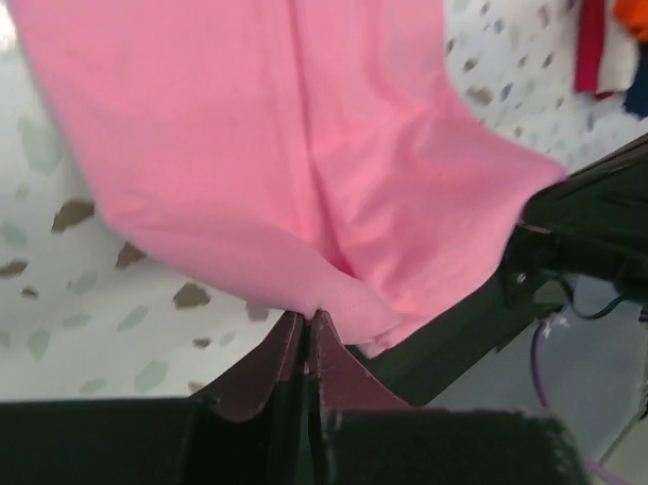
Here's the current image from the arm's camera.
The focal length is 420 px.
1. Of the surface at [61, 38] and the surface at [489, 231], which sits deeper in the scene? Return JSON.
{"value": "surface at [489, 231]"}
2. How far is the surface at [15, 239] located from the surface at [362, 205]? Give it in cm. Return JSON.
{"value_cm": 16.2}
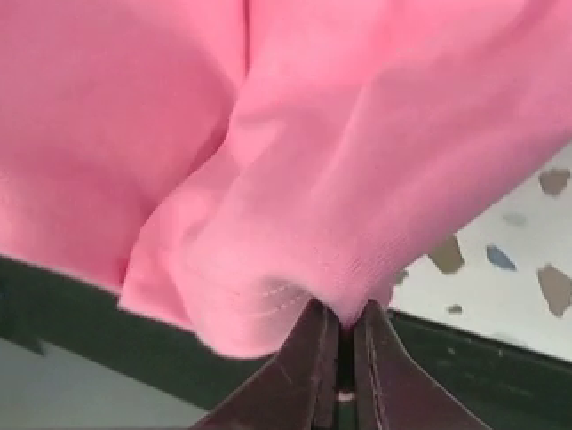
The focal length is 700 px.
3. Of the surface at [334, 43] and the surface at [498, 16], which sits deeper in the scene? Return JSON.
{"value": "surface at [334, 43]"}
4. How far is the surface at [329, 375] located from the surface at [498, 16]? Give it in cm. Return JSON.
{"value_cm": 10.9}
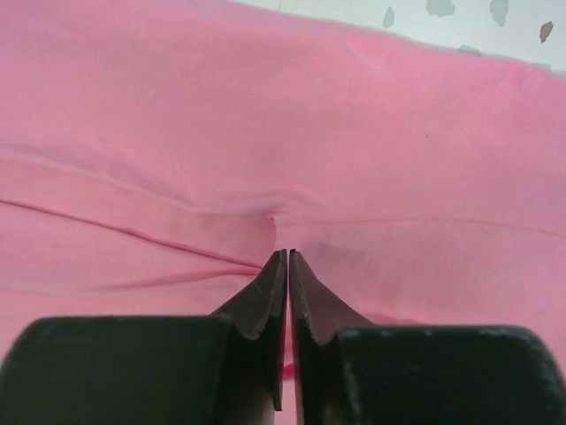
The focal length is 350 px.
5. How far is the surface at [66, 184] located from the surface at [469, 262]? Give it in cm. Return JSON.
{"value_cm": 22.4}
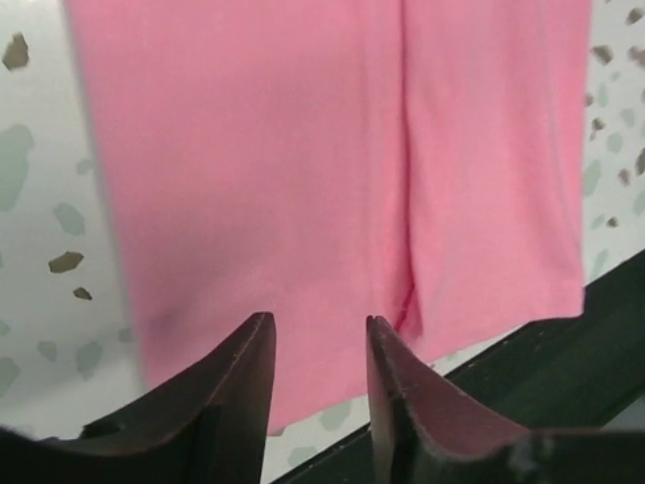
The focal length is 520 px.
6. How far is the surface at [44, 44] located from the surface at [251, 285]? Give it in cm. Return JSON.
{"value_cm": 10.5}
